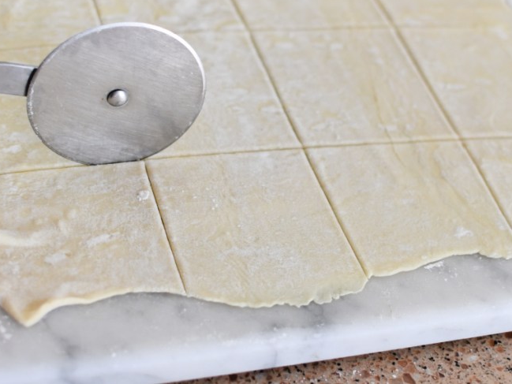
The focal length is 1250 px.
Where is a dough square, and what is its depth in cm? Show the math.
Position in the image: (252, 229)
Edges: (149, 176), (362, 285)
Span in pixels = √((362 - 149)² + (285 - 176)²) = 239 px
Real span ≈ 9.9 cm
Distance from the camera = focal length · real span / span in pixels = 1250 · 9.9 / 239 = 51.8 cm
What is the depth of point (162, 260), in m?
0.499
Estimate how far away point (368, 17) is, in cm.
63.4
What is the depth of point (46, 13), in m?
0.601
